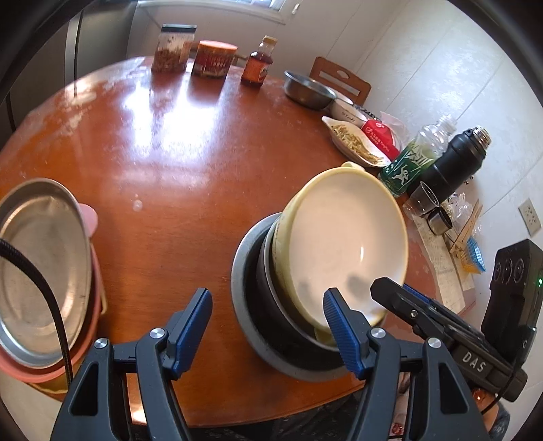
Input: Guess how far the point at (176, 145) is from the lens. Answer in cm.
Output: Somewhere near 23.6 centimetres.
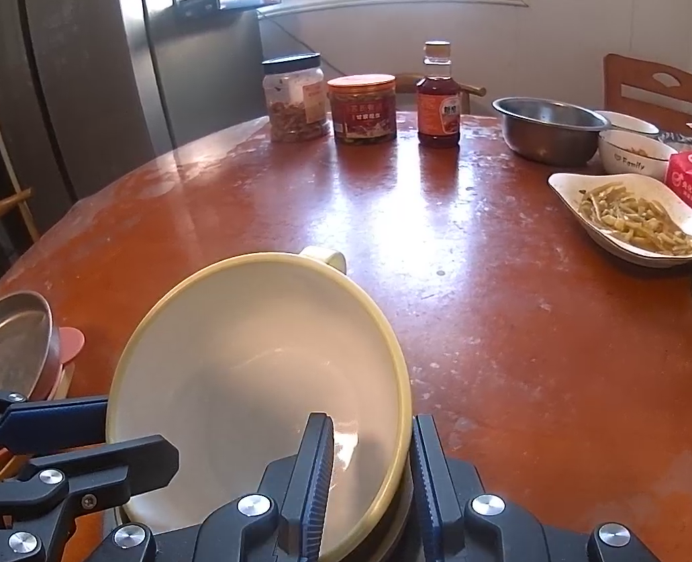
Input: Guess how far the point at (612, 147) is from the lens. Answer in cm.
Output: Somewhere near 39.4 centimetres.
